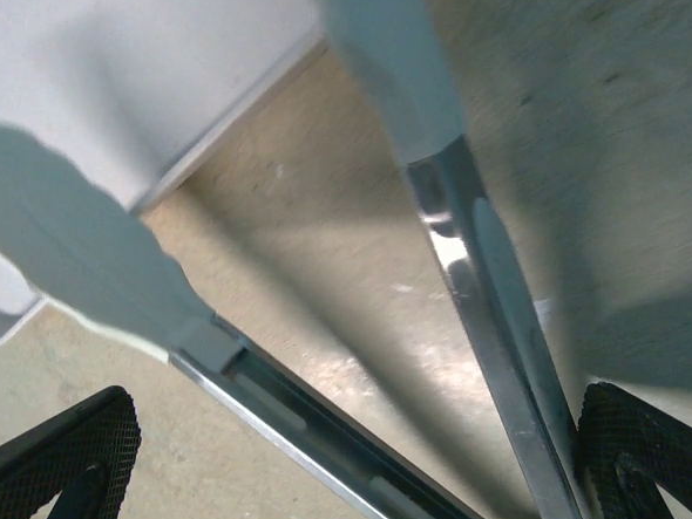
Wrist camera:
The distance separating the surface at x=72, y=125 and the surface at x=583, y=321 is roughly 168 mm.
The camera is separated from the surface at x=649, y=377 by 99 mm.
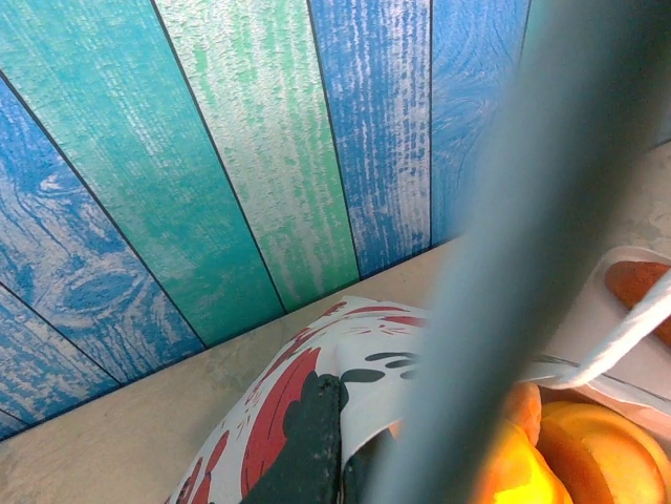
The distance separating the surface at x=53, y=176 and the surface at x=474, y=44 is roughly 341 mm.
The camera is separated from the surface at x=157, y=20 by 246 mm.
